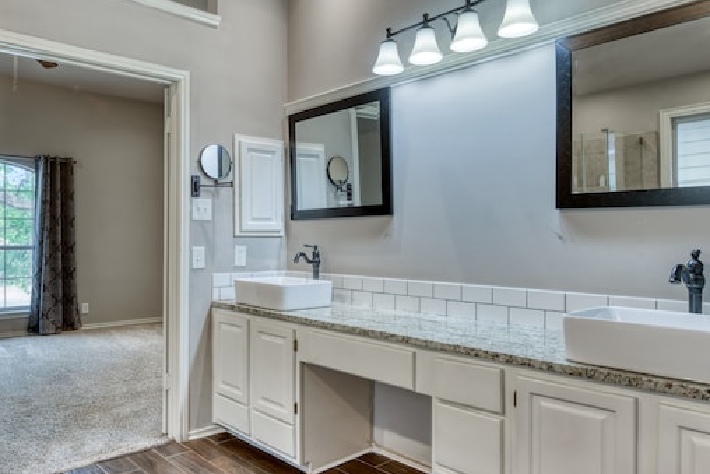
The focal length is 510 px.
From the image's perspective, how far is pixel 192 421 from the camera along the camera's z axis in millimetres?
3082

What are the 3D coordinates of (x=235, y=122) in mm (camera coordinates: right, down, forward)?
(-766, -735, 3287)

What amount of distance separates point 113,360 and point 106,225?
90.5 inches

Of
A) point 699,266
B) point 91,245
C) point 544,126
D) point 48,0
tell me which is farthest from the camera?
point 91,245

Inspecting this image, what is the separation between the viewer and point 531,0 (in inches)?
88.7

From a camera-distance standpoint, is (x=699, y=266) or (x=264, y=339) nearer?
(x=699, y=266)

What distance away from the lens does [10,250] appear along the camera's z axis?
6.10 metres

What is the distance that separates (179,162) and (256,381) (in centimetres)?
134

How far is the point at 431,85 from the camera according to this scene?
2636 millimetres

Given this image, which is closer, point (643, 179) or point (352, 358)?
point (643, 179)

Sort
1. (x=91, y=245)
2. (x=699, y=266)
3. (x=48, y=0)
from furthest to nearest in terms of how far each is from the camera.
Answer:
(x=91, y=245), (x=48, y=0), (x=699, y=266)

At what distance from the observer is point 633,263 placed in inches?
76.3

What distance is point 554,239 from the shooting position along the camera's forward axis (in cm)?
217

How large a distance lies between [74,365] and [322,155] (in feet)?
10.6

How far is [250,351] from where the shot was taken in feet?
9.28

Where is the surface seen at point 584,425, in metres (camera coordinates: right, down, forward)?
(0.69, 0.57, 1.54)

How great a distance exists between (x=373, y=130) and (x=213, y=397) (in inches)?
74.2

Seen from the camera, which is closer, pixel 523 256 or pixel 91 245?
pixel 523 256

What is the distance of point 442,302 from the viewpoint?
257 cm

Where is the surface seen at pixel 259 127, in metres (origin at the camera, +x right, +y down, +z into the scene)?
(-0.64, -0.73, 3.41)

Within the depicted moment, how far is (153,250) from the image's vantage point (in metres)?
6.96

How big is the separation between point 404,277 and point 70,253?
5.03 m

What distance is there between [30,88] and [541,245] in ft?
20.3
